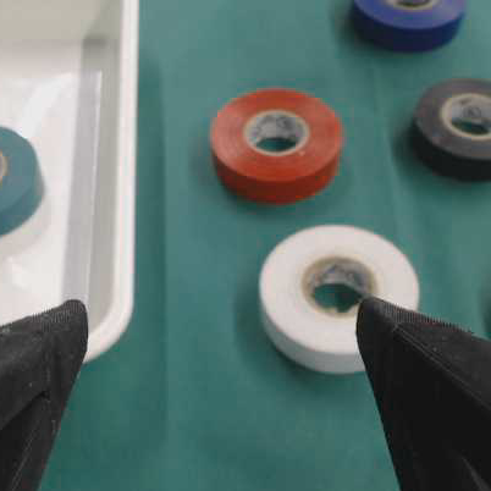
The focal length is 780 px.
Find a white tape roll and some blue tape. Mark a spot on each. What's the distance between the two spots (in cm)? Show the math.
White tape roll: at (352, 257), depth ≈ 38.3 cm
Blue tape: at (421, 27), depth ≈ 48.6 cm
Difference in the image plane ≈ 16.1 cm
Depth difference = 48.6 − 38.3 = 10.3 cm
Total distance = √(difference in the image plane² + depth difference²) = √(16.1² + 10.3²) = 19.1 cm
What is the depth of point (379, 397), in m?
0.150
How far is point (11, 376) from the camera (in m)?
0.123
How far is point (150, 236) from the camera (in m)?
0.420
